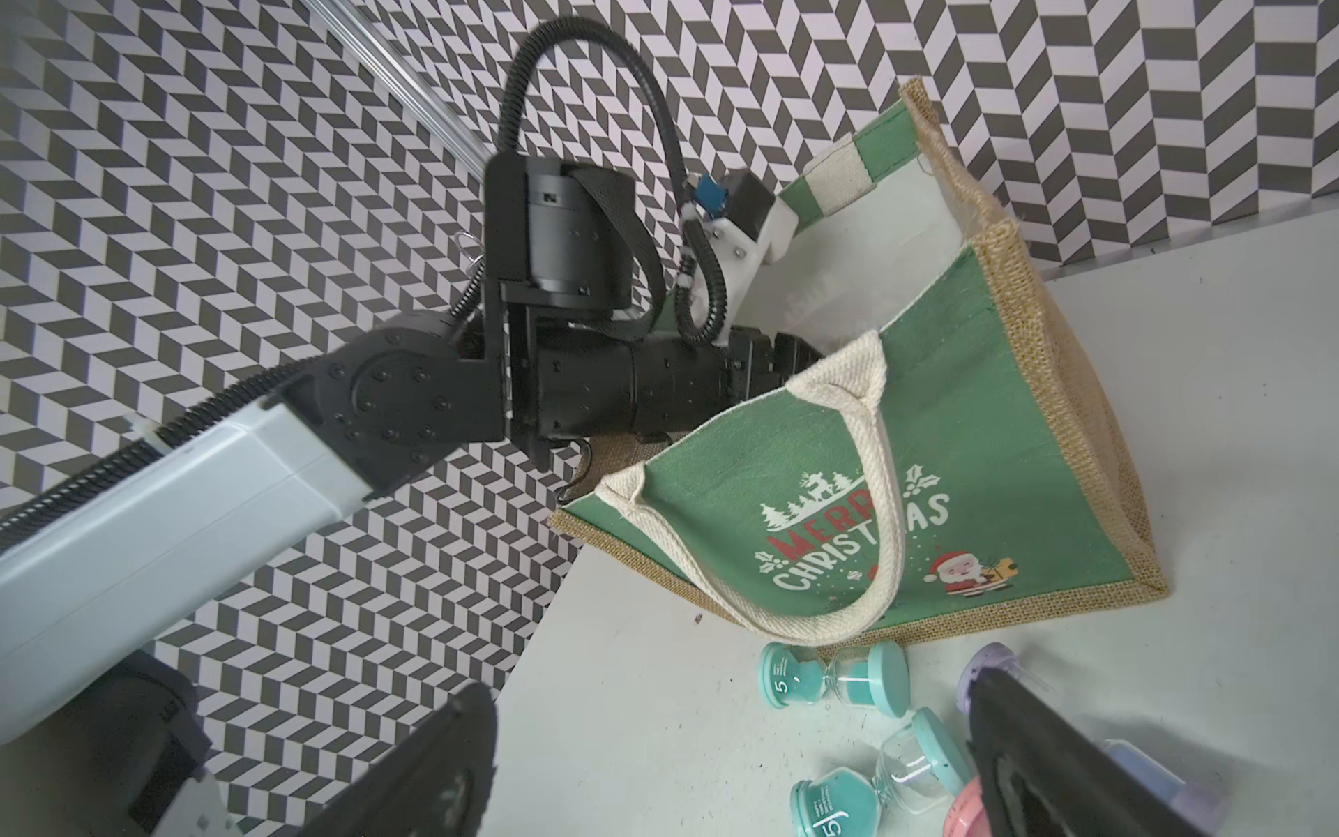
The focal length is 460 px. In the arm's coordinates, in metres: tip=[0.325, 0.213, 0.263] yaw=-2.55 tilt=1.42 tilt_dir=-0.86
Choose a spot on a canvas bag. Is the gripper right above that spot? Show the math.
Canvas bag: at (942, 507)
Spot straight below the gripper: below the image
Offset right in the image ≈ 0.047 m
Offset up in the image ≈ 0.130 m
Image right, in the arm's axes = (cos(yaw), sin(yaw)) = (cos(-2.55), sin(-2.55)) = (-0.830, -0.558)
Image up, in the arm's axes = (-sin(yaw), cos(yaw)) = (0.558, -0.830)
Move = offset right · image right + offset up · image up = 0.047 · (-0.830, -0.558) + 0.130 · (0.558, -0.830) = (0.034, -0.134) m
Target = tip + move = (0.325, 0.213) + (0.034, -0.134) = (0.359, 0.079) m
Distance to move = √(0.034² + (-0.134)²) = 0.138 m
Lined up (within 0.02 m)? 0.138 ≥ 0.02, so no
